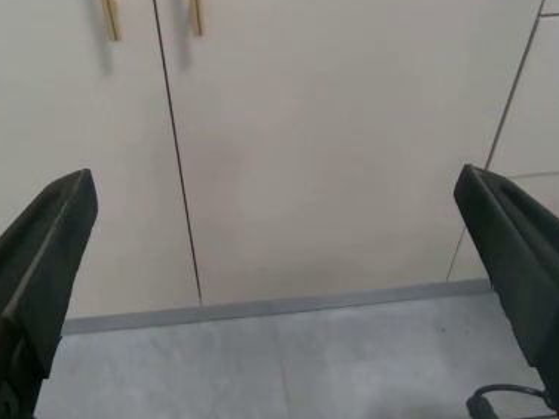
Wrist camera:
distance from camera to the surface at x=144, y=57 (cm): 48.4
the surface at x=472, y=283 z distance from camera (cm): 92.5
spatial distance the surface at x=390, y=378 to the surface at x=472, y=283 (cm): 25.4
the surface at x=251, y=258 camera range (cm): 70.9
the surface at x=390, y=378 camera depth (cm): 80.0
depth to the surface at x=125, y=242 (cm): 64.4
